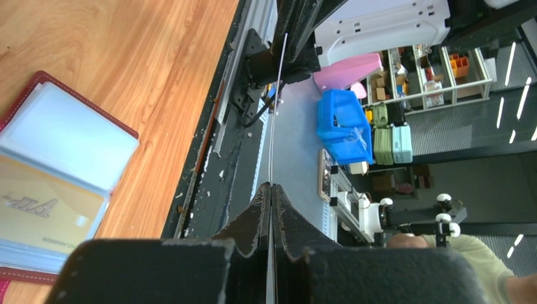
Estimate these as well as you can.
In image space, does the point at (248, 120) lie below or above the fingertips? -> above
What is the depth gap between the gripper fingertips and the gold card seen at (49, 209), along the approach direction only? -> ~2.3 cm
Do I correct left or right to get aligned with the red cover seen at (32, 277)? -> left
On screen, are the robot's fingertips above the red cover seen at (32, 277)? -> yes
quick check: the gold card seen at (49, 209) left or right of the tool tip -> left
